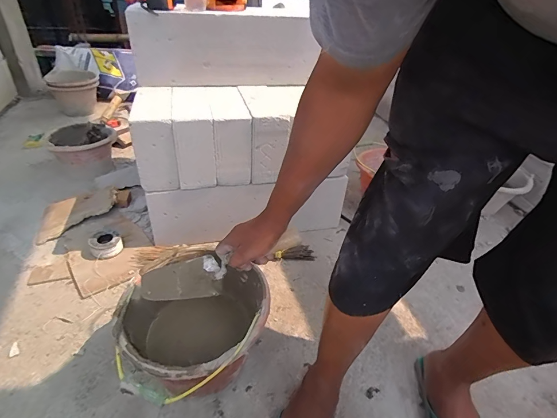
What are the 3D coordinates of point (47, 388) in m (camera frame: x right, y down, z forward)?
(-0.465, 0.361, 0.669)

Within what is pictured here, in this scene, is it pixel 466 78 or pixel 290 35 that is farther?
pixel 290 35

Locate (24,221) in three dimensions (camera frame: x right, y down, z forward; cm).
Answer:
(-82.9, 4.2, 108.6)

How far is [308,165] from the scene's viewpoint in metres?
0.465

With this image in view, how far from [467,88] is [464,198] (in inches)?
4.93

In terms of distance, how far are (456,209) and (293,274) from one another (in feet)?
2.024

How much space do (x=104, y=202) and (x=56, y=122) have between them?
3.542 feet

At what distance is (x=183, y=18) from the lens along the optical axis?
3.117 feet

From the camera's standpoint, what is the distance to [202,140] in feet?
2.770

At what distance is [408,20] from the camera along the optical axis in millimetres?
280

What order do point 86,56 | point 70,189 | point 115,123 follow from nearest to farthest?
point 70,189
point 115,123
point 86,56

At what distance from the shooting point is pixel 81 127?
1.382 metres

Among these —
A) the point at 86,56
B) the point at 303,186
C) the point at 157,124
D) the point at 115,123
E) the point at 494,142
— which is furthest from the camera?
the point at 86,56

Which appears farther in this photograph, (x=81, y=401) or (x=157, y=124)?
(x=157, y=124)

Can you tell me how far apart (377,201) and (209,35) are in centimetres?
80.3

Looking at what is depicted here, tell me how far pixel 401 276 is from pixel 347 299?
0.085 metres

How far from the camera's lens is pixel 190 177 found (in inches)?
35.56

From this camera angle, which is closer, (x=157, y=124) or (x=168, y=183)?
(x=157, y=124)

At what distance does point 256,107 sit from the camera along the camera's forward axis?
109.6cm

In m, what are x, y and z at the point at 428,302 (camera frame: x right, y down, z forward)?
(0.413, 0.259, 0.918)

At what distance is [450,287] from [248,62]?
912 mm

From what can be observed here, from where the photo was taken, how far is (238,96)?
3.565ft

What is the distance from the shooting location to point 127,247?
38.94 inches
